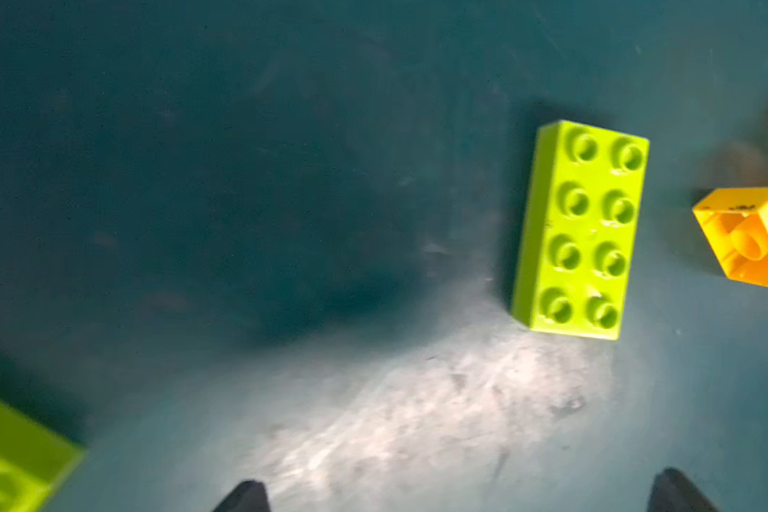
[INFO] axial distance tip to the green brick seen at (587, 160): 8 centimetres.
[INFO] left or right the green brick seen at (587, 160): Right.
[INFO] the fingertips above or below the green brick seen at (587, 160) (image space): Below.
